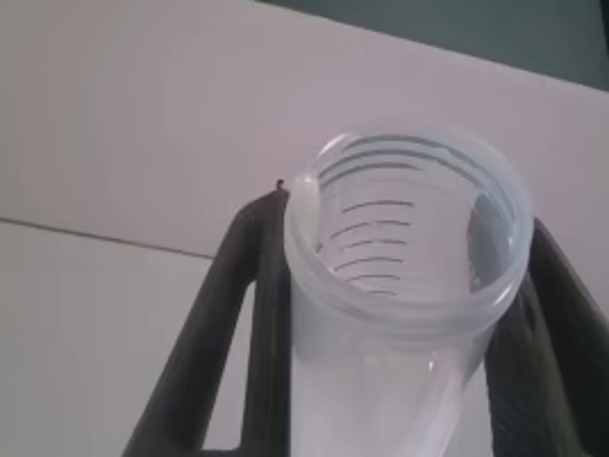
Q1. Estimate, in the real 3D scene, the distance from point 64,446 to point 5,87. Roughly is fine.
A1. 513 mm.

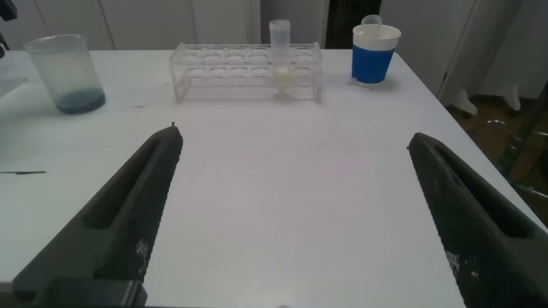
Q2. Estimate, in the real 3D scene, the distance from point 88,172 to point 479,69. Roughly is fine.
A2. 1996 mm.

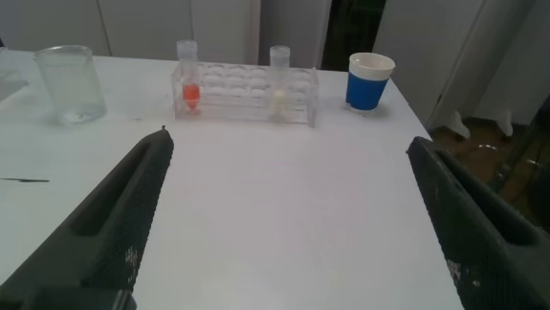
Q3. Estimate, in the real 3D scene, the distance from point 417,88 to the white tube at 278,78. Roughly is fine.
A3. 1390 mm.

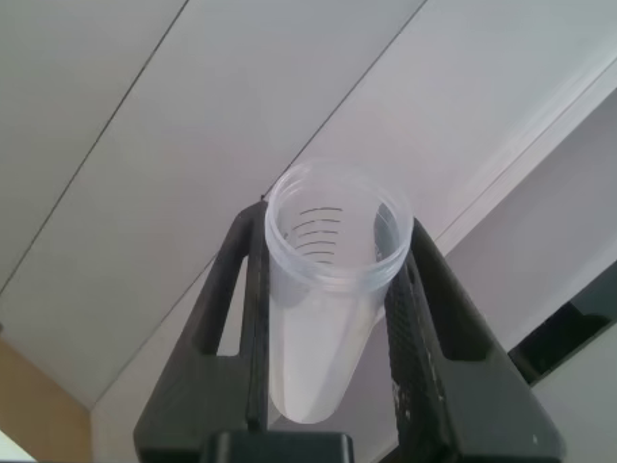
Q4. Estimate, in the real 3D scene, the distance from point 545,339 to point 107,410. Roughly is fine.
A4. 1192 mm.

